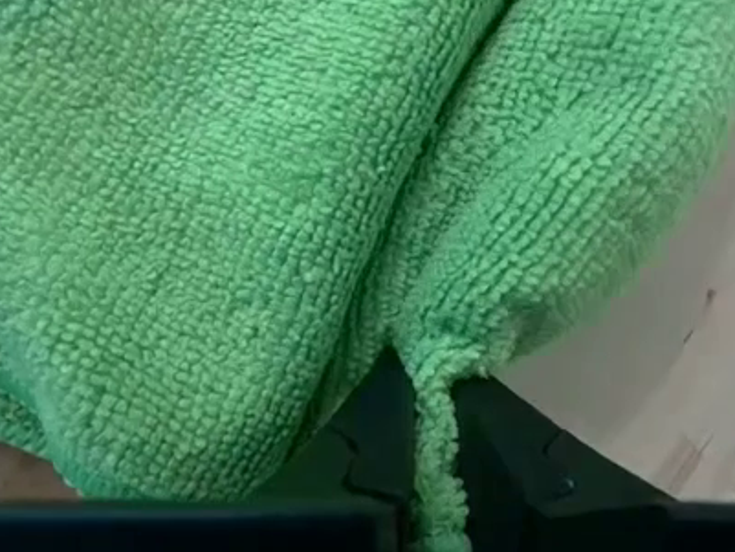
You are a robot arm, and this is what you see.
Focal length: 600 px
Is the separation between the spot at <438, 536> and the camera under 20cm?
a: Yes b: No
a: Yes
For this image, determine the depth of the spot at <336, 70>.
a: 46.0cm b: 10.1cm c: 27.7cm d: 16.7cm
b: 10.1cm
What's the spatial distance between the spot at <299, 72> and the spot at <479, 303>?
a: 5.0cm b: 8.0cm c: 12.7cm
a: 5.0cm
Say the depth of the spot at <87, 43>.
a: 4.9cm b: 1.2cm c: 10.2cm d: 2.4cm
c: 10.2cm
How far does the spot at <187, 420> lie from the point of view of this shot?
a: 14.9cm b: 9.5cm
b: 9.5cm
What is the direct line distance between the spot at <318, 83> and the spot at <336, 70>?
0.4cm
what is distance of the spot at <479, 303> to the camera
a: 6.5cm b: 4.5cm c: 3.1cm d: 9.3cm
d: 9.3cm
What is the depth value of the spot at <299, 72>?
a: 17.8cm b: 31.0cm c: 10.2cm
c: 10.2cm
